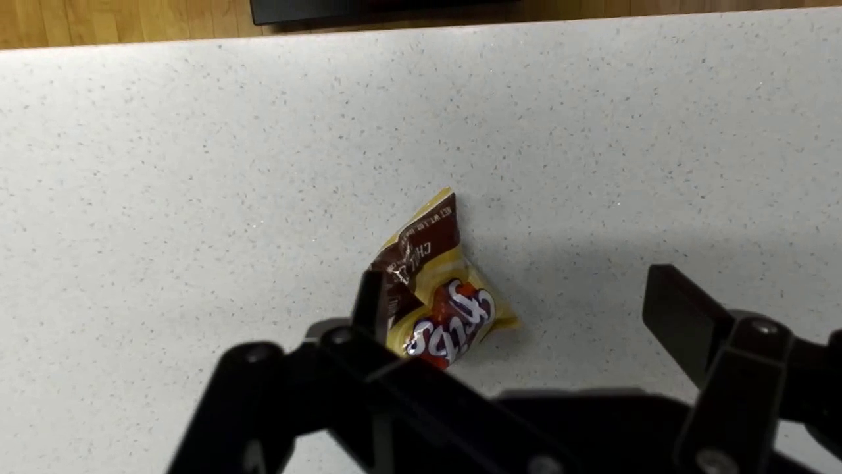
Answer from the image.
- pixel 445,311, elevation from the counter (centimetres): 6.4
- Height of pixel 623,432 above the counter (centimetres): 28.6
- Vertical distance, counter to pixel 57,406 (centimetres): 0.0
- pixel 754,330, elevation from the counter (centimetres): 25.8
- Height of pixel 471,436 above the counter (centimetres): 29.3
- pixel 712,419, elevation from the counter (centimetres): 29.1
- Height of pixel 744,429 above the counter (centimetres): 29.4
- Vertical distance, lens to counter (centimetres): 36.1
